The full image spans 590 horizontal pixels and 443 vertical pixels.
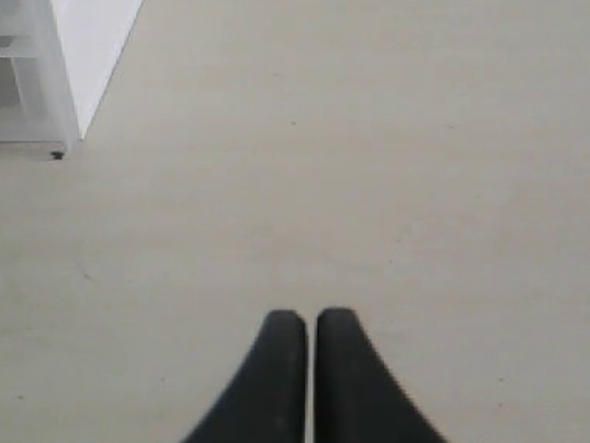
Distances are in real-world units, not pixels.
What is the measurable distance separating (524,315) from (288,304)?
11.2cm

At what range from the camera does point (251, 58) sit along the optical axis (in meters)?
0.57

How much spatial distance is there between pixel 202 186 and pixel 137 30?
8.83 inches

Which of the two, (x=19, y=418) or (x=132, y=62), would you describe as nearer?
(x=19, y=418)

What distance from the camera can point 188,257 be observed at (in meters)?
0.40

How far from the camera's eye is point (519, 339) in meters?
0.35

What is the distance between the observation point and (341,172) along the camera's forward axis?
1.490 feet

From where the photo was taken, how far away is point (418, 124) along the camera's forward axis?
1.620 feet

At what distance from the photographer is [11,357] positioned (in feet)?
1.16

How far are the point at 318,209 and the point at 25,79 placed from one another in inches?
7.45

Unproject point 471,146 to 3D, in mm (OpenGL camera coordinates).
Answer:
(110, 47, -472)

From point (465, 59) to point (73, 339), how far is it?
35.1 cm

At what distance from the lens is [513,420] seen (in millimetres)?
319

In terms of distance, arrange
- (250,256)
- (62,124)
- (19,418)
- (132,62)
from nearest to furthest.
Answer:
(19,418), (250,256), (62,124), (132,62)

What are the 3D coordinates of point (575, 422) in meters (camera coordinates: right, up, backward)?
(0.114, -0.081, -0.318)

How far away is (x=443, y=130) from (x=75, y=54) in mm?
236

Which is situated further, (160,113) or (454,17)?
(454,17)

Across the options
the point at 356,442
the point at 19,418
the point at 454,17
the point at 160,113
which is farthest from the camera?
the point at 454,17

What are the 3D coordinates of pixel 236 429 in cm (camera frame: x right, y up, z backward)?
(-0.6, -2.2, -8.4)

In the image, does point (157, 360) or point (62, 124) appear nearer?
point (157, 360)

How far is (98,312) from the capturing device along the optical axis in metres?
0.37

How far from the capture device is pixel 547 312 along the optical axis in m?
0.36

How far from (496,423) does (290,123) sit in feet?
0.82
